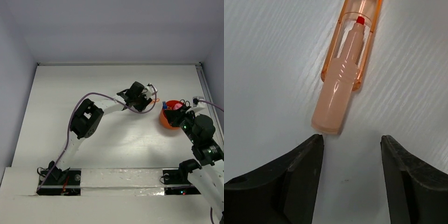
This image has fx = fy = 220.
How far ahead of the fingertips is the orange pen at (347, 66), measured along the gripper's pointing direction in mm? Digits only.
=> 24
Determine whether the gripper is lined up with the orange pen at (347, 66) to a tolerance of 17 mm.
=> no
